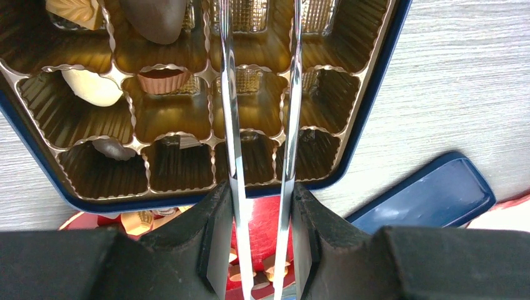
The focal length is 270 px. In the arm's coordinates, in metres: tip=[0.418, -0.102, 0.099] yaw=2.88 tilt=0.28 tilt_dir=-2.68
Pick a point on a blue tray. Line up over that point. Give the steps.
Blue tray: at (168, 202)
Going straight down, the gripper lands at: (240, 109)
Gap right in the image ≈ -0.059 m
Gap up in the image ≈ -0.035 m
Image right, in the arm's axes = (cos(yaw), sin(yaw)) = (cos(2.88), sin(2.88)) = (-0.966, 0.259)
Image up, in the arm's axes = (-sin(yaw), cos(yaw)) = (-0.259, -0.966)
Move = gap right · image right + gap up · image up = -0.059 · (-0.966, 0.259) + (-0.035) · (-0.259, -0.966) = (0.066, 0.019) m
Goal = tip + move = (0.418, -0.102) + (0.066, 0.019) = (0.484, -0.083) m
Distance to move = √(0.066² + 0.019²) = 0.069 m
Lined up to begin with (within 0.02 m)? 0.069 ≥ 0.02, so no
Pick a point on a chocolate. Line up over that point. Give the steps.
Chocolate: at (160, 81)
Going straight down, the gripper lands at: (240, 109)
Gap right in the image ≈ -0.046 m
Gap up in the image ≈ 0.044 m
Image right, in the arm's axes = (cos(yaw), sin(yaw)) = (cos(2.88), sin(2.88)) = (-0.966, 0.259)
Image up, in the arm's axes = (-sin(yaw), cos(yaw)) = (-0.259, -0.966)
Move = gap right · image right + gap up · image up = -0.046 · (-0.966, 0.259) + 0.044 · (-0.259, -0.966) = (0.033, -0.054) m
Goal = tip + move = (0.418, -0.102) + (0.033, -0.054) = (0.451, -0.156) m
Distance to move = √(0.033² + (-0.054)²) = 0.063 m
Lined up to begin with (within 0.02 m)? 0.063 ≥ 0.02, so no
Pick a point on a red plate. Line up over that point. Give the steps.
Red plate: at (265, 209)
Going straight down, the gripper lands at: (240, 109)
Gap right in the image ≈ 0.021 m
Gap up in the image ≈ -0.130 m
Image right, in the arm's axes = (cos(yaw), sin(yaw)) = (cos(2.88), sin(2.88)) = (-0.966, 0.259)
Image up, in the arm's axes = (-sin(yaw), cos(yaw)) = (-0.259, -0.966)
Move = gap right · image right + gap up · image up = 0.021 · (-0.966, 0.259) + (-0.130) · (-0.259, -0.966) = (0.013, 0.131) m
Goal = tip + move = (0.418, -0.102) + (0.013, 0.131) = (0.431, 0.029) m
Distance to move = √(0.013² + 0.131²) = 0.132 m
Lined up to begin with (within 0.02 m)? 0.132 ≥ 0.02, so no
